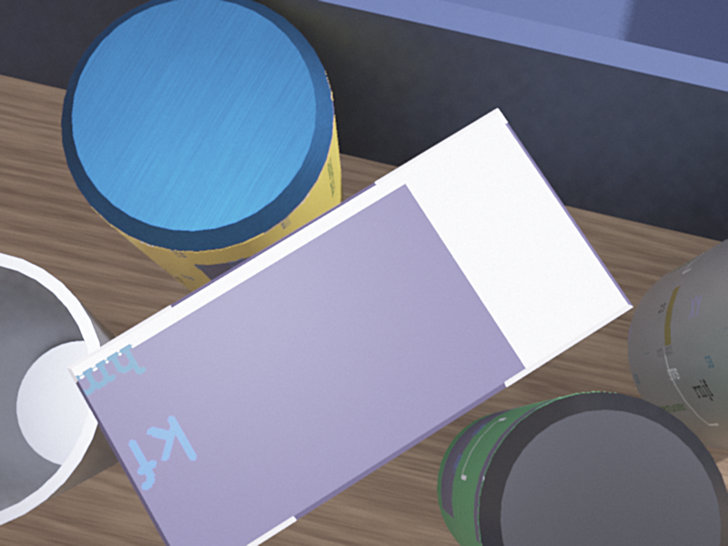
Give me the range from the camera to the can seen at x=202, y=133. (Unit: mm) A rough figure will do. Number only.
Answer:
215
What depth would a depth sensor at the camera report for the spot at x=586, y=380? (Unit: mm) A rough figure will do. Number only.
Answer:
325
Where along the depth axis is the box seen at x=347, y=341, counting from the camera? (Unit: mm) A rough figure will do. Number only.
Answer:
148
